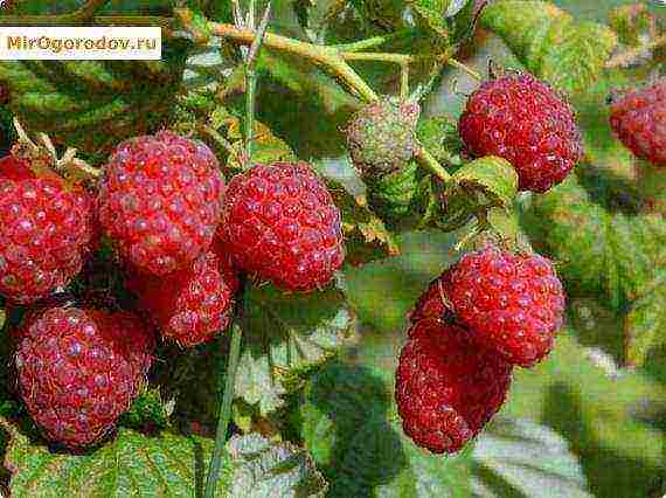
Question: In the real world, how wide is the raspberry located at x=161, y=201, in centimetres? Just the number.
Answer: 2.2

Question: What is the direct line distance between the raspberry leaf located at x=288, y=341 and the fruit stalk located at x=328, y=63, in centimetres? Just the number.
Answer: 5.7

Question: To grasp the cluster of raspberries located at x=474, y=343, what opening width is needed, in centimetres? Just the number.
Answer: 2.3

